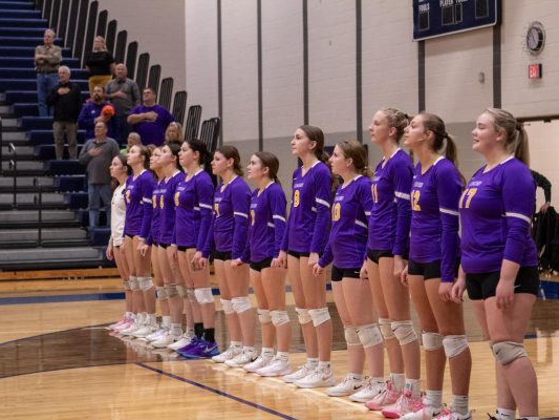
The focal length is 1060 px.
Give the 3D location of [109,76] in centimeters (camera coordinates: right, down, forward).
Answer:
(-308, -242, 1926)

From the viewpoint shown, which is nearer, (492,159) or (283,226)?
(492,159)

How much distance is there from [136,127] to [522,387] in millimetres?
12581

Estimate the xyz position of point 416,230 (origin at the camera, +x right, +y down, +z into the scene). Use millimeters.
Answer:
(765, 114, 5915)

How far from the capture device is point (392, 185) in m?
6.40

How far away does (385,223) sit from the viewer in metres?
6.41

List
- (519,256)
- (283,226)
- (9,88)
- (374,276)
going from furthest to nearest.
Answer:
1. (9,88)
2. (283,226)
3. (374,276)
4. (519,256)

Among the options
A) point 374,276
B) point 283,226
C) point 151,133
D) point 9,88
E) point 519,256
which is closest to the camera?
point 519,256

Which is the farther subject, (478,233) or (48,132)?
(48,132)

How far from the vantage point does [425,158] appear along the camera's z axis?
592cm

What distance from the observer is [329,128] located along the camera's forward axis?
64.8ft

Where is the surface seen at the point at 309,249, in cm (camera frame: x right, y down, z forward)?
(21, 27, 736)

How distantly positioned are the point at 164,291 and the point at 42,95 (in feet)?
33.9

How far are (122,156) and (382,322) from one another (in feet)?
16.1

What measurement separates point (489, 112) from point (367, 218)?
63.1 inches

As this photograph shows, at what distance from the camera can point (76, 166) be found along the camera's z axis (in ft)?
59.2

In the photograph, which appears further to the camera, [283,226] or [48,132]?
[48,132]

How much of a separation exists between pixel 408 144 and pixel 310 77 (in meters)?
14.7

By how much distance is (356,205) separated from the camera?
22.4ft

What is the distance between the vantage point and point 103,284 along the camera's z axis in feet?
49.3

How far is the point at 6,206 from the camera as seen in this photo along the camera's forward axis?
16.9 meters

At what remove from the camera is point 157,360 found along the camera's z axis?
867 cm

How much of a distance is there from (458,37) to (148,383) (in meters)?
10.3
